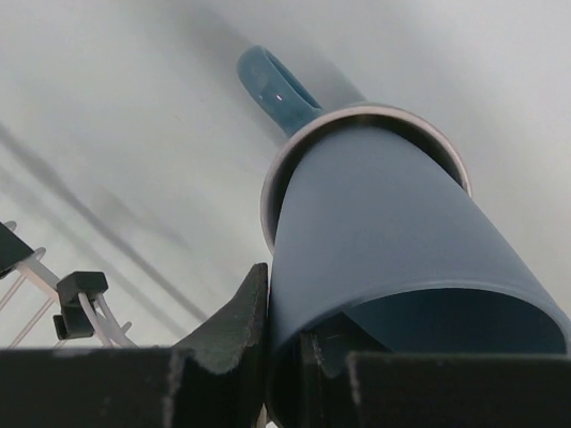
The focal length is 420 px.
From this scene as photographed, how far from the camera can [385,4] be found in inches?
9.05

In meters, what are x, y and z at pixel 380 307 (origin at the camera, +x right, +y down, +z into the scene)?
(0.036, 0.035, 0.157)

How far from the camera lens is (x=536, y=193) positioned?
25.0 cm

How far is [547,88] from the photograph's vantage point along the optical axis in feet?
0.760

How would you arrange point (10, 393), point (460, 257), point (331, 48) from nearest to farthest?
point (10, 393) < point (460, 257) < point (331, 48)

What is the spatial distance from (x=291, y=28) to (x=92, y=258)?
0.211m

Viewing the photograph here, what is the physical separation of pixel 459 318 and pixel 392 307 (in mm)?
24

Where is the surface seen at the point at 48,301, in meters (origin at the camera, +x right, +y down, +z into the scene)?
(-0.183, 0.068, 0.320)

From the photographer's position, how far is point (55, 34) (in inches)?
10.20

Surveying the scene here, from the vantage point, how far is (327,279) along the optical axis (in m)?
0.101

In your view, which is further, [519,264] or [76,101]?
[76,101]

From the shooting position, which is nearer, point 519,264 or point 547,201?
point 519,264

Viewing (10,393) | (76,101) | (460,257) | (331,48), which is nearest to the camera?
(10,393)

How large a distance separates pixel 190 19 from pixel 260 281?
18.7 cm

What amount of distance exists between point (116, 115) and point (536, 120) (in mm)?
254

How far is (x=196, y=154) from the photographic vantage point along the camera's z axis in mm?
271

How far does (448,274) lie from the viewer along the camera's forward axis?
92 mm

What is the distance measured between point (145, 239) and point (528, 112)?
0.837 feet

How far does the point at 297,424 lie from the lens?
109 mm

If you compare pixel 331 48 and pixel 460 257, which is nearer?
pixel 460 257

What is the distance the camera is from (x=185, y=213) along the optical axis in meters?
0.285

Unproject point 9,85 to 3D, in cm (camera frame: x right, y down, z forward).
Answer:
(-18.0, -8.4, 27.3)

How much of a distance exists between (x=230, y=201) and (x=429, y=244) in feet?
0.625
